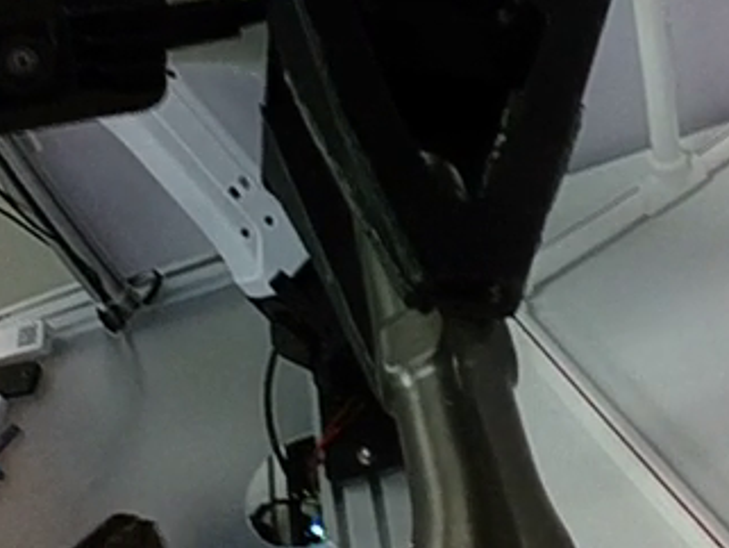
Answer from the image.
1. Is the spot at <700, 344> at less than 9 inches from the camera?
no
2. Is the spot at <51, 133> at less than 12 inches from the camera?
no
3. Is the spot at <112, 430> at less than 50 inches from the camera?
yes
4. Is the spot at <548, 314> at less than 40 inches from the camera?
yes
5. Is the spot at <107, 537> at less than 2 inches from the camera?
no
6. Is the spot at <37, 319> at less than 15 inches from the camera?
no
